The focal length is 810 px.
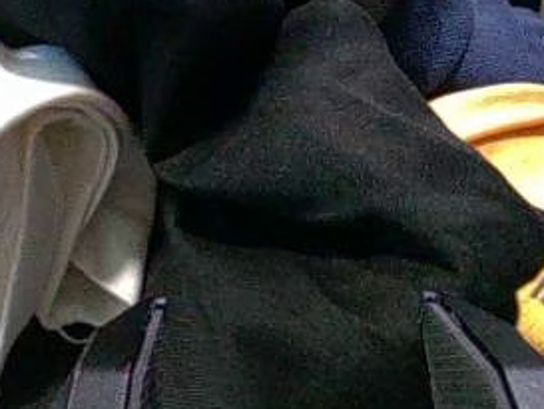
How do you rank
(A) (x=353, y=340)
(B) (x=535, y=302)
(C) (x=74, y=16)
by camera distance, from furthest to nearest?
(B) (x=535, y=302) → (C) (x=74, y=16) → (A) (x=353, y=340)

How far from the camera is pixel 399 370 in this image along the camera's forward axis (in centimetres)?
11.3

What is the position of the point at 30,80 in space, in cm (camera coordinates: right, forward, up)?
(-4.4, 14.5, 2.3)

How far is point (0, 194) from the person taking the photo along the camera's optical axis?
0.138 meters

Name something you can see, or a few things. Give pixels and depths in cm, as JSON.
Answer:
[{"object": "black garment", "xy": [273, 210], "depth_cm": 12.6}]

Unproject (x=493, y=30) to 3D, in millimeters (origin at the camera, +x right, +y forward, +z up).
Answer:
(66, 248, 52)

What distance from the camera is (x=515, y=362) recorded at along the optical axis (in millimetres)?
85

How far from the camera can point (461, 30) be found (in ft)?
0.765

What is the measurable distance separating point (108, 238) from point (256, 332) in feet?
0.121

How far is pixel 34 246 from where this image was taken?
140 millimetres

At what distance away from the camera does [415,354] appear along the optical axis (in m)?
0.112

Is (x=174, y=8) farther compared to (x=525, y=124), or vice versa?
(x=525, y=124)

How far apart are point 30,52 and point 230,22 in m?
0.042

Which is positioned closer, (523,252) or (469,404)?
(469,404)

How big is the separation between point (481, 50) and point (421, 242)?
0.451 feet

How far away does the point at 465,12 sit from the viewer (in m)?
0.237

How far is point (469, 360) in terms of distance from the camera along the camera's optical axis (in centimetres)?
8.8
